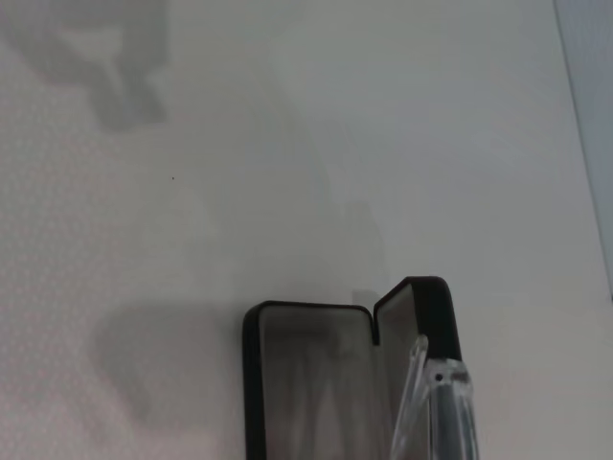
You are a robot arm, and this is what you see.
In camera coordinates, the surface at 398,164 has a depth of 35 centimeters.
Looking at the surface at 556,107 and the surface at 67,229, the camera sits closer to the surface at 67,229.
Taking depth into account, the surface at 564,309 and the surface at 398,164 are 15 centimeters apart.
Between the surface at 98,385 and the surface at 564,309, the more distant from the lens is the surface at 564,309.
Of the surface at 453,144 and the surface at 224,357, the one farther from the camera is the surface at 453,144.
Straight-line distance, the surface at 67,229 to the surface at 224,357: 9 centimeters.
